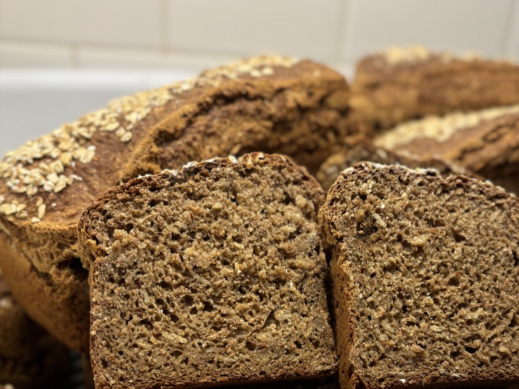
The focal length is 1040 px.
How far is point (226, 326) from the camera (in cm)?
42.5
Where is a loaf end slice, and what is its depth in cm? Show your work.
Location: (208, 278)
Edges: (92, 329), (316, 231)
Apparent span = √((316 − 92)² + (329 − 231)²) = 244 px
Real span ≈ 10.0 cm
Depth = focal length × real span / apparent span = 1040 × 10.0 / 244 = 42.6 cm
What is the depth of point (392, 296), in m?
0.429
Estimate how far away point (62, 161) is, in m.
0.477
